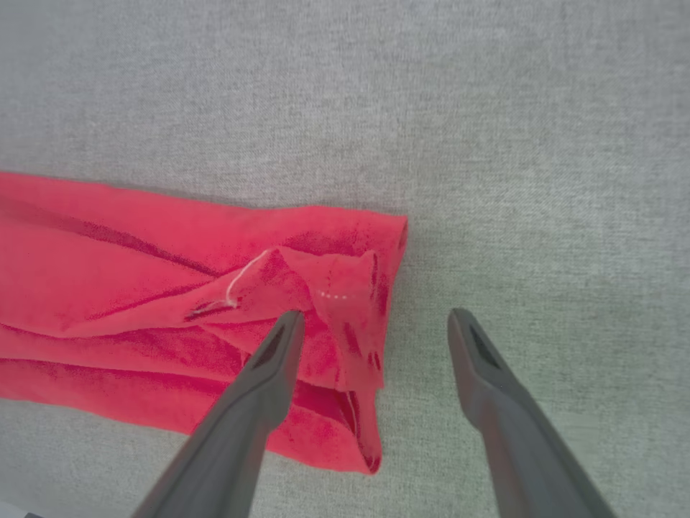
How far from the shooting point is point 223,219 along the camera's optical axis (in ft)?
0.52

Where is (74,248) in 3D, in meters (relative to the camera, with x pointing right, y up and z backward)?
(-0.122, 0.005, -0.168)

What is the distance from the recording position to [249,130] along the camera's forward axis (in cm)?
17.1

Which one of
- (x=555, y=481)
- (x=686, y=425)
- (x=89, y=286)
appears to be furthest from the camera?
(x=89, y=286)

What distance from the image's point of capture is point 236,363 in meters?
0.15

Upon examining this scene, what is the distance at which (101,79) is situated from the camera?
0.20 meters

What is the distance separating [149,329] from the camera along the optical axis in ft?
0.54

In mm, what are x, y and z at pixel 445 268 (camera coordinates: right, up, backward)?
(41, -4, -143)

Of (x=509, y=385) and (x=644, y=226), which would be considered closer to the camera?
(x=509, y=385)

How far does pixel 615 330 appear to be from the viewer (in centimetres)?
12.4

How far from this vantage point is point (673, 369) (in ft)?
0.39

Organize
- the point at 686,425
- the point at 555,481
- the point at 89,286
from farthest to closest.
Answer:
1. the point at 89,286
2. the point at 686,425
3. the point at 555,481

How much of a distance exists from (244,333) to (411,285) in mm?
69

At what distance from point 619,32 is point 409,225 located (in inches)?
4.44

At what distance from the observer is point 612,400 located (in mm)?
124

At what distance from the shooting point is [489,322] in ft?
0.45

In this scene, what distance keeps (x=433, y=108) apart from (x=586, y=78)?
0.06 metres

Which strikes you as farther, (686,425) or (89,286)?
(89,286)

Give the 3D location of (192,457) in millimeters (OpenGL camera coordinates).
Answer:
(-27, -35, -64)

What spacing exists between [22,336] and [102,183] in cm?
8.4

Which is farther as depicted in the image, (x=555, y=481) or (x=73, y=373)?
(x=73, y=373)

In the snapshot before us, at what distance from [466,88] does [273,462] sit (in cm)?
18.5
